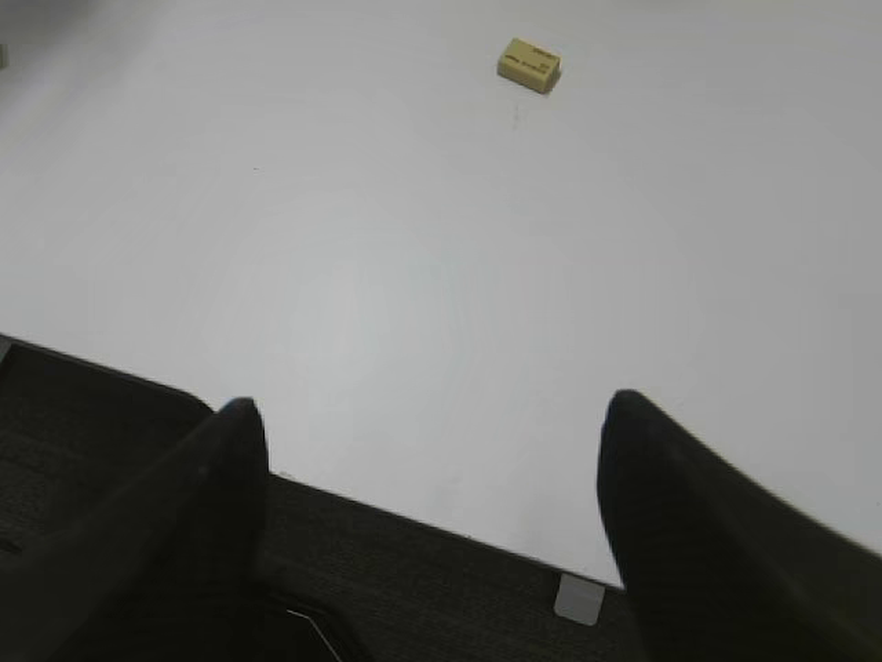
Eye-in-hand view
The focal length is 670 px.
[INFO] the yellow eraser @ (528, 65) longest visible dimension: 1.3 in
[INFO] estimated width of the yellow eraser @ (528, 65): 0.8 in
